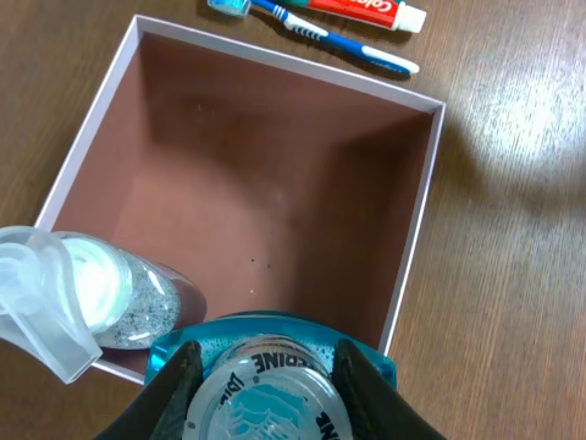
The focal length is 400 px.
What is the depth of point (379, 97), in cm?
23.4
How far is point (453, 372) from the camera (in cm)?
27.8
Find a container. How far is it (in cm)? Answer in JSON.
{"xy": [248, 166], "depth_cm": 31.2}
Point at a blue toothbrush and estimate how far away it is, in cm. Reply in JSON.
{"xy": [386, 60], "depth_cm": 32.1}
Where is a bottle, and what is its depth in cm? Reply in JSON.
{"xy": [57, 292], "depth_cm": 12.6}
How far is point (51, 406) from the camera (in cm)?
27.3
